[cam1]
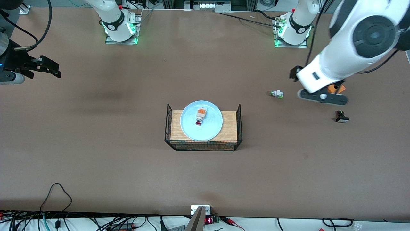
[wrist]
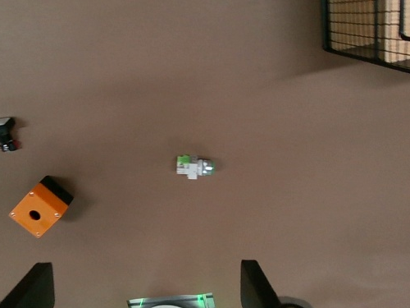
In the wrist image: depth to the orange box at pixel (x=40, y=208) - 22.5 in
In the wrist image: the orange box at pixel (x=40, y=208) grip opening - 3.9 in
